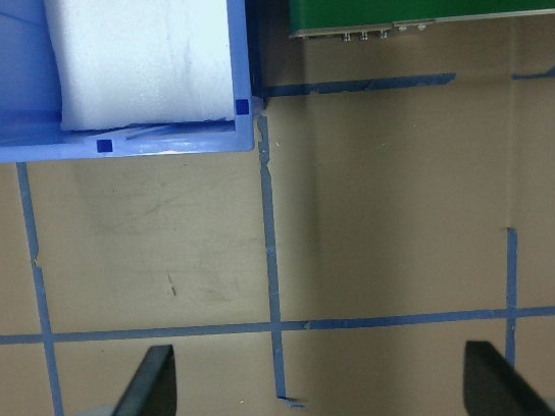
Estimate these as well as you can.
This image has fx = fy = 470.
jaw alignment to the foam = 14 cm to the left, 18 cm up
the foam depth along approach from the fingertips = 27 cm
